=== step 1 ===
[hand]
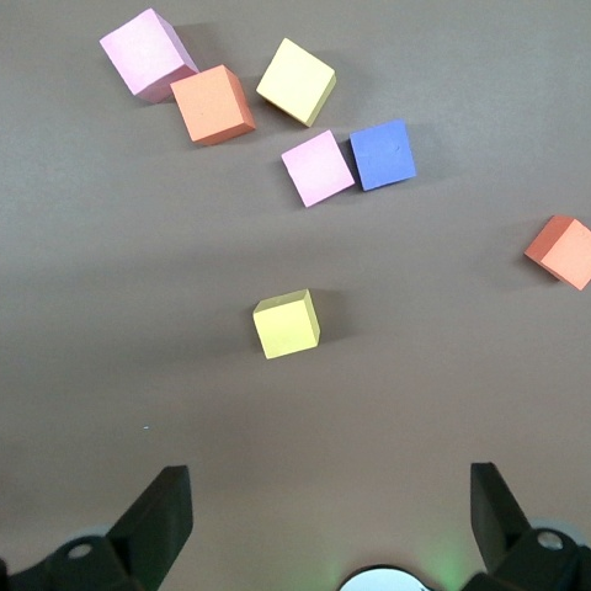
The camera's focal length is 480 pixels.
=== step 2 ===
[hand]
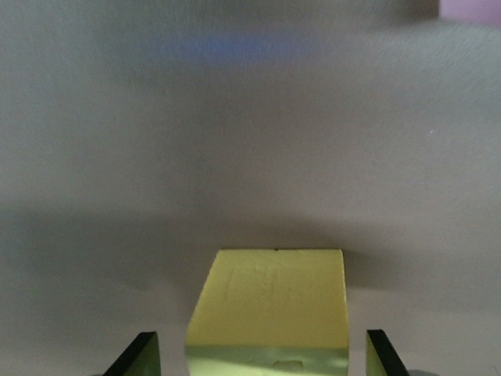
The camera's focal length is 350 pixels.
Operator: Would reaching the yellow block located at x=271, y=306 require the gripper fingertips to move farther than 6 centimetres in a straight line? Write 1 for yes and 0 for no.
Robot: 0
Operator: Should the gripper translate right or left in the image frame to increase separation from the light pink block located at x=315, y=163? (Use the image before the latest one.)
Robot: right
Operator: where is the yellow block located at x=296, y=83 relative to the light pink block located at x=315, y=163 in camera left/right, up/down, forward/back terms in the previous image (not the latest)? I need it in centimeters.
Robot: 1.8 to the left / 7.6 up / 2.1 back
